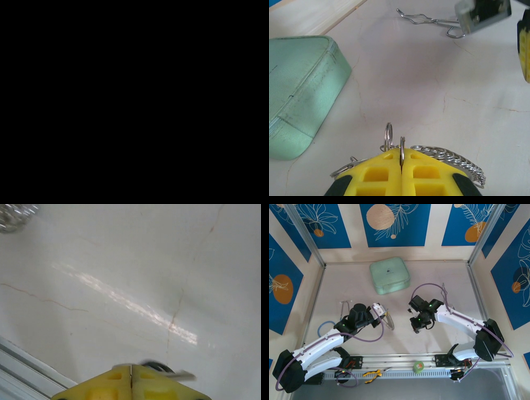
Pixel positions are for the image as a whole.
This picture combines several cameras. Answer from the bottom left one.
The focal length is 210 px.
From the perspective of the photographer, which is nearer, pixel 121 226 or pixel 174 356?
pixel 121 226

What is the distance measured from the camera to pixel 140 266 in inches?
6.53

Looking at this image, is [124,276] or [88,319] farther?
[88,319]

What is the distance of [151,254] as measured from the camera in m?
0.161

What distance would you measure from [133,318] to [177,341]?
42 mm

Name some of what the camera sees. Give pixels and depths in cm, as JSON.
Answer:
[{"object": "small key", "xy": [164, 369], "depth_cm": 19.1}]

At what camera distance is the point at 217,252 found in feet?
0.489

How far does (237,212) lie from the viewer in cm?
13.8

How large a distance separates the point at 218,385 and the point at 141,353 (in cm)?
7.4

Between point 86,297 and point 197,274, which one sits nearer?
point 197,274

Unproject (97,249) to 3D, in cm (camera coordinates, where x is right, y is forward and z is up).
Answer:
(-2.7, 17.0, 4.3)

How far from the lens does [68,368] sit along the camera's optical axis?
0.725 feet

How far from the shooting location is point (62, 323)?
0.203m

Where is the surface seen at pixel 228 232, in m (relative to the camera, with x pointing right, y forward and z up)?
(0.068, 0.143, 0.048)

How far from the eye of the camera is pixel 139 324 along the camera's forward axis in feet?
0.600

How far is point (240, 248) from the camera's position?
145mm

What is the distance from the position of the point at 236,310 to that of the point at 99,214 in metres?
0.128
